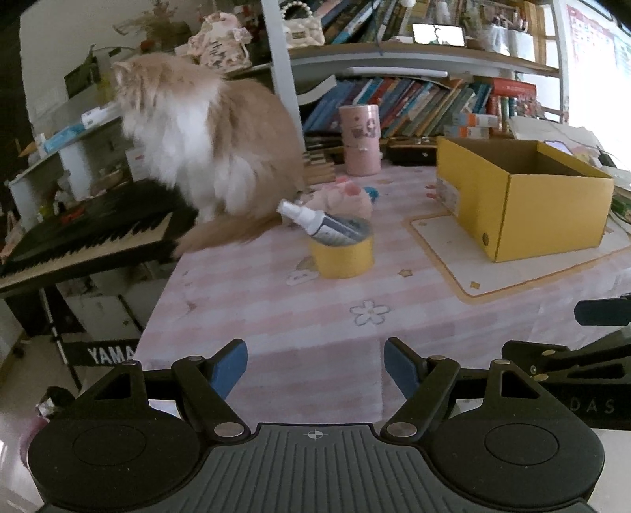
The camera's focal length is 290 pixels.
Between the surface at (378, 407) and the surface at (557, 200), what's the distance? Roughly is fine. Say it as you would aloud.

three hundred fifty millimetres

What's the depth to the surface at (483, 63)? Roughly is fine. Say it as you would aloud.

six hundred fifty-nine millimetres

Range to the surface at (557, 200)? Roughly is fine. Say it as you would aloud.

two hundred sixty-seven millimetres

Tell me by how much the surface at (130, 210) is farther from the camera than the surface at (277, 412). Roughly is fine. Say it as you would aloud.

three hundred two millimetres

Along the viewing direction, how far away is the surface at (378, 407)? Roughly is fine. Say it as you would aloud.

three hundred forty-seven millimetres

